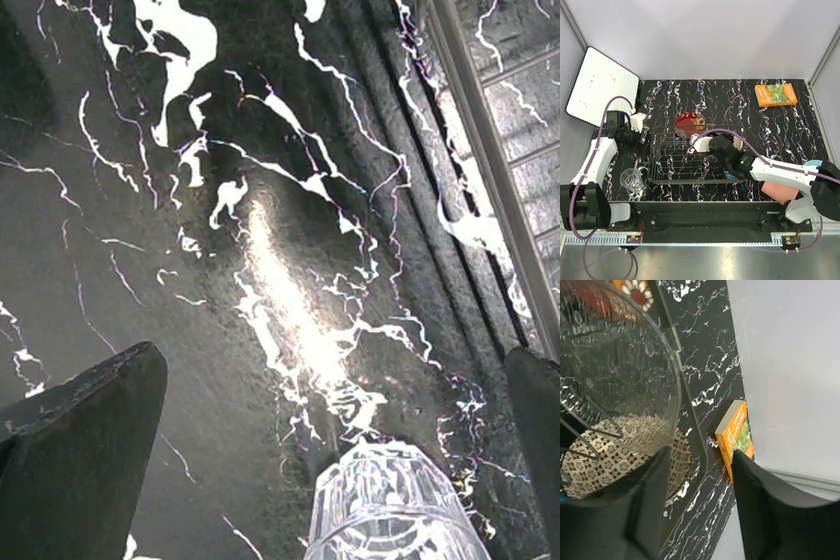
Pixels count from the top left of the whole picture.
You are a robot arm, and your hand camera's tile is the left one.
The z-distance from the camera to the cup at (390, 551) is 20 cm.
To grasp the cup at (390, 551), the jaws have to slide right.
